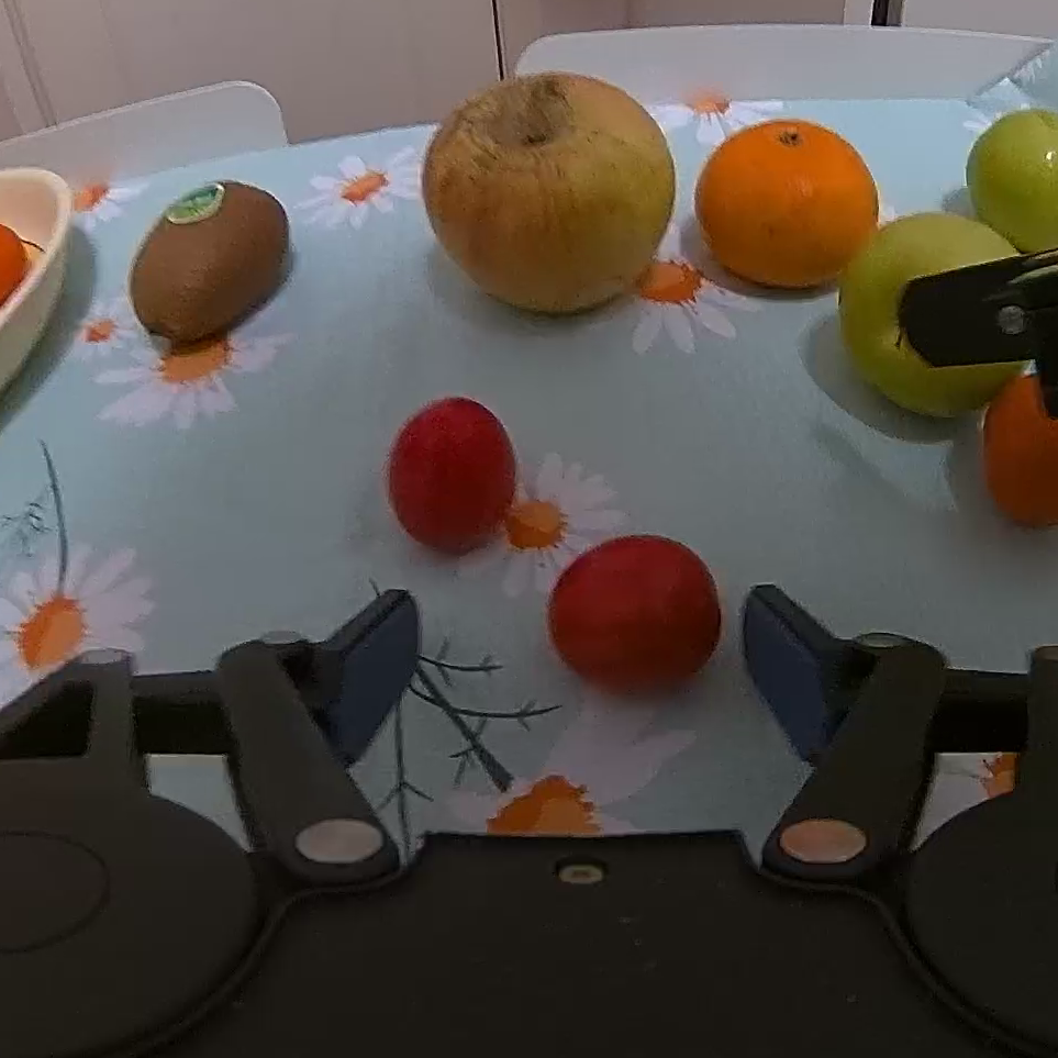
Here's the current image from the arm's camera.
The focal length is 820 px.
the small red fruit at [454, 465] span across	1.1 in.
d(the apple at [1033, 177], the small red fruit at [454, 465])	8.3 in.
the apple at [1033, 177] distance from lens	9.4 in.
